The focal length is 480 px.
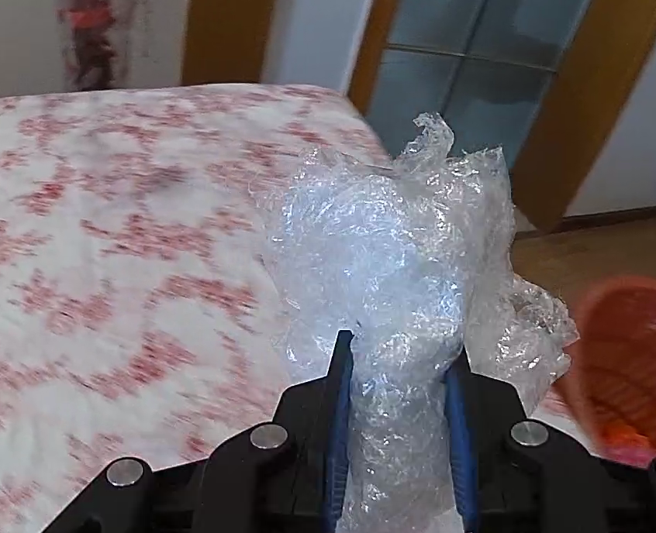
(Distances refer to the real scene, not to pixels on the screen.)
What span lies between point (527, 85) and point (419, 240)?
5.695 ft

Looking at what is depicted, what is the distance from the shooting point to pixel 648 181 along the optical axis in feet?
5.975

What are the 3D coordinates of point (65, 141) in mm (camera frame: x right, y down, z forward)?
(-232, -101, 362)

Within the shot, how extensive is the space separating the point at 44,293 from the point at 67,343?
41 millimetres

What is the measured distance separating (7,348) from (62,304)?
0.045 metres

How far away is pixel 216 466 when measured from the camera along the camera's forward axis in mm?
68

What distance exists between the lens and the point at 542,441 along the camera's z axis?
7.1 centimetres

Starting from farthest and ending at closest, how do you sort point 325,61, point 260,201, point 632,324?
point 325,61 → point 632,324 → point 260,201

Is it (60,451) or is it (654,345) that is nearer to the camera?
(60,451)

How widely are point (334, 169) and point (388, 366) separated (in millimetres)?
53

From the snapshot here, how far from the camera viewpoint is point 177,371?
0.245 meters

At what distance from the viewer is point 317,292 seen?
0.111 meters

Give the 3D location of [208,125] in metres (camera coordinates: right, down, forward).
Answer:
(-0.114, -0.127, 0.421)

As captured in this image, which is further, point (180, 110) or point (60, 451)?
point (180, 110)

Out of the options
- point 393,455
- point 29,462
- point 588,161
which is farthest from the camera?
point 588,161

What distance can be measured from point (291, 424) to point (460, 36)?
4.928 feet

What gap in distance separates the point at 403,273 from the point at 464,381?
2.7 cm

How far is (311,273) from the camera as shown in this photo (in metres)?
0.113

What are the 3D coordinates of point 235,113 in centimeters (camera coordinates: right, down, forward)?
(-9.4, -14.7, 44.7)

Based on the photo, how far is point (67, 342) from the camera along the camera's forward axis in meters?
0.239

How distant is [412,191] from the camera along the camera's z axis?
11.3 cm

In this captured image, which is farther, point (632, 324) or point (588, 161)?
point (588, 161)

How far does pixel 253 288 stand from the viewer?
11.71 inches
